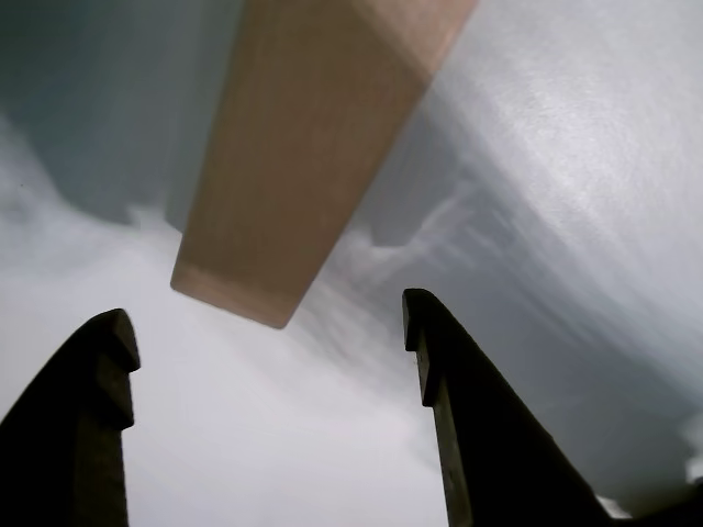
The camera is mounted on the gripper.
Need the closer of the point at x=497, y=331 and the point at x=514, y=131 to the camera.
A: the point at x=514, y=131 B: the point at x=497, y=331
A: the point at x=514, y=131
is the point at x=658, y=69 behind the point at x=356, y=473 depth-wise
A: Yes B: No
B: No
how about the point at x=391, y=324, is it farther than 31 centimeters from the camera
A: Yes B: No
B: No
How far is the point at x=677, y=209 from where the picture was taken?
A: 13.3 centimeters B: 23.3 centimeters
A: 13.3 centimeters
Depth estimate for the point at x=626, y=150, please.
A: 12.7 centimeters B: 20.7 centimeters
A: 12.7 centimeters
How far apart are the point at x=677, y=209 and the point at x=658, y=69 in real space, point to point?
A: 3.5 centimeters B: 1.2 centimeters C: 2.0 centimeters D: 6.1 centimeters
A: 3.5 centimeters
